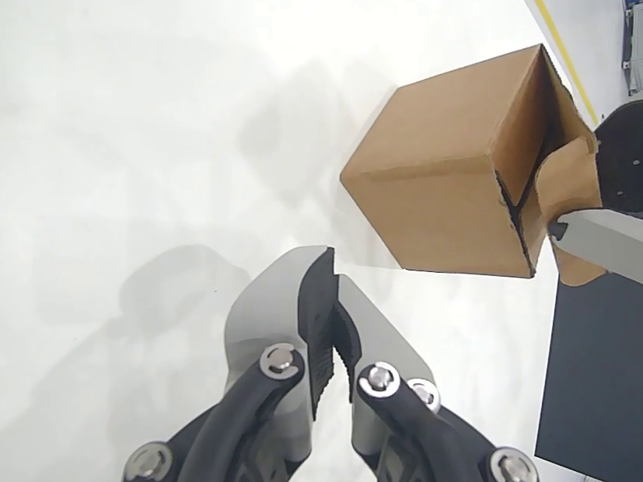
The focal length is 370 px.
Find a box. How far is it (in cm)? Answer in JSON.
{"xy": [440, 172], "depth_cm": 15.5}
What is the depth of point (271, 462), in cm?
8.1
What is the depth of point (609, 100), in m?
4.019
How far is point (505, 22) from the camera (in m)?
0.328
